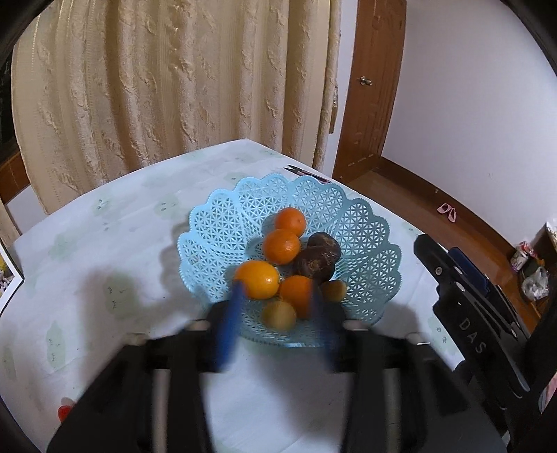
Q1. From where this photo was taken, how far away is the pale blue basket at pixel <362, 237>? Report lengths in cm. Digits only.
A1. 23.7

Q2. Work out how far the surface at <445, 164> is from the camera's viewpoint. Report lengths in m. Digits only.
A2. 1.586

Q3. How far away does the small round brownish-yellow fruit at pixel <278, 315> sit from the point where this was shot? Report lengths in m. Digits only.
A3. 0.155

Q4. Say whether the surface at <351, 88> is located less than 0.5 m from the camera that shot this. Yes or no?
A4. No.

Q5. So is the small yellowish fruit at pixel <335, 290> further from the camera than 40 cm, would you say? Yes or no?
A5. No.

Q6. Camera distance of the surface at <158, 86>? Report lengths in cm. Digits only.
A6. 45.2

